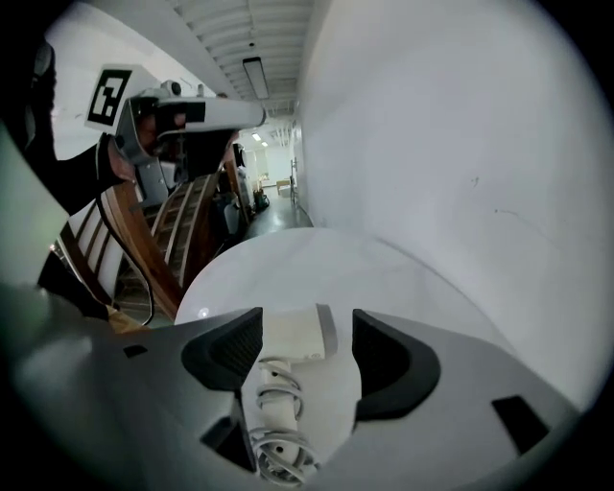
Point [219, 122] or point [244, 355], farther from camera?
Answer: Point [219, 122]
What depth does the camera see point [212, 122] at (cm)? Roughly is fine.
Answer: 10 centimetres
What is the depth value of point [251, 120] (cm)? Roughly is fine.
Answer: 11 centimetres
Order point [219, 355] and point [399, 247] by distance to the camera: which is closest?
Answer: Point [219, 355]
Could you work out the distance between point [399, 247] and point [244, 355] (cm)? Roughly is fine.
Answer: 50 centimetres
